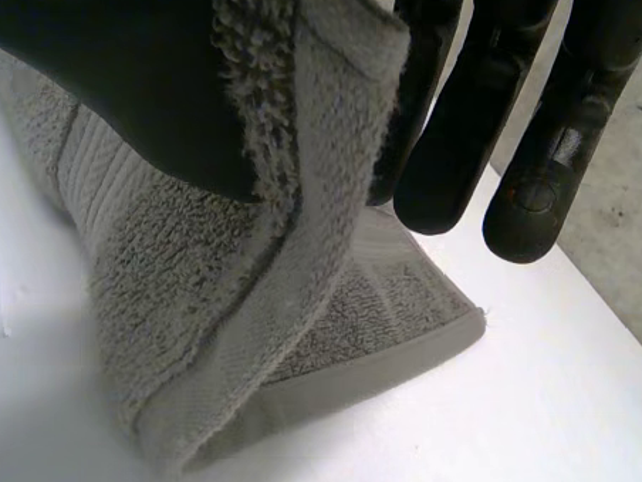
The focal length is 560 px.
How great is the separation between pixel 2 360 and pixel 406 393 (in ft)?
0.588

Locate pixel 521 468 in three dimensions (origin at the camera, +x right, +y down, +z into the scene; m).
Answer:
(0.108, 0.122, 0.293)

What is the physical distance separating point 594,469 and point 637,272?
0.347m

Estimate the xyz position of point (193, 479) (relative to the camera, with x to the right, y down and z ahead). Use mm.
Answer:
(-40, 75, 176)

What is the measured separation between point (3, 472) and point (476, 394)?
9.51 inches

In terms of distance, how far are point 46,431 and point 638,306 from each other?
64.0cm

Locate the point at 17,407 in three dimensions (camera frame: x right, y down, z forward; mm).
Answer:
(-85, 47, 161)

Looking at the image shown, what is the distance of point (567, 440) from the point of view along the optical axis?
349mm

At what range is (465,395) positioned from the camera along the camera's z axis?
1.010 feet

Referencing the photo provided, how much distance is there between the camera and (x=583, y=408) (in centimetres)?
40.1

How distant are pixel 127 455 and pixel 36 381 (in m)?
0.035

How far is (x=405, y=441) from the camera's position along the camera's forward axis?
250 millimetres

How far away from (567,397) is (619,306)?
0.964 ft

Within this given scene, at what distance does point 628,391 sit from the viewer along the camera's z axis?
0.499 m

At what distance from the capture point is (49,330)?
18.2cm

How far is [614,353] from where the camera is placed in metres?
0.544

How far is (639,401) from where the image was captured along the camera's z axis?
497 mm

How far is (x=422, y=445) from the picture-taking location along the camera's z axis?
254 millimetres
